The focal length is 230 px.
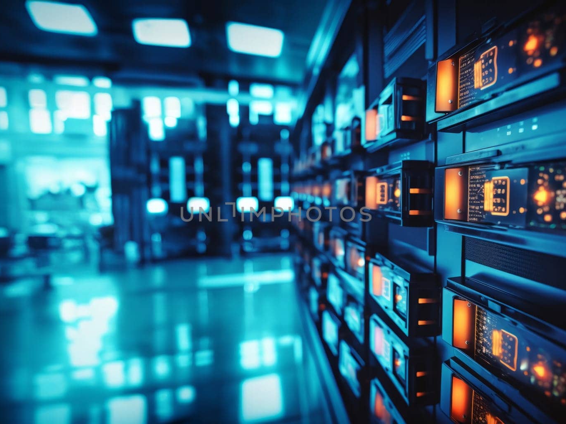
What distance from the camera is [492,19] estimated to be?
788 millimetres

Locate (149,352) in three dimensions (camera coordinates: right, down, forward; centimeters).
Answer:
(-165, 173, 281)

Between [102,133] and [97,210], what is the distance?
2.14m

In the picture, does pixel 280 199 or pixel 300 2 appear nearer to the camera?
pixel 300 2

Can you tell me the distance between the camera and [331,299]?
2.50 meters

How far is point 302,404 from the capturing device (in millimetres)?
2192

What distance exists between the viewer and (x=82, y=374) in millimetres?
2477

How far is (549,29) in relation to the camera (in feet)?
2.09

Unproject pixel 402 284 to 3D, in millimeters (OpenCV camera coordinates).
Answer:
(593, 364, 1191)

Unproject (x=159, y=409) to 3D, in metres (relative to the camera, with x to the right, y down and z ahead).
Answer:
(-1.14, 1.80, 2.09)

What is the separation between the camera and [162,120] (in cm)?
644

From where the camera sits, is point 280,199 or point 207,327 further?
point 280,199

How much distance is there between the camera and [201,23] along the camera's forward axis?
3.50m

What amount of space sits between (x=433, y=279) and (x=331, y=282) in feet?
4.64

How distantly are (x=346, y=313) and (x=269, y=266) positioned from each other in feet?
13.1

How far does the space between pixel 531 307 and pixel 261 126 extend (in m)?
6.86

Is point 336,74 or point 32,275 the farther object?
point 32,275

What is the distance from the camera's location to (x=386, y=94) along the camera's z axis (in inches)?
50.6

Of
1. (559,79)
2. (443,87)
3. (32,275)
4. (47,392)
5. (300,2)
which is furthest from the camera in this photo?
(32,275)

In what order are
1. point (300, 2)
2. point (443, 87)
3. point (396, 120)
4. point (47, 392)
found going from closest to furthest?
point (443, 87)
point (396, 120)
point (47, 392)
point (300, 2)

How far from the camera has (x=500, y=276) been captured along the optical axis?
908mm

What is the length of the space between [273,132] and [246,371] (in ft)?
19.9

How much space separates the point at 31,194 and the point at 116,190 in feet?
8.82
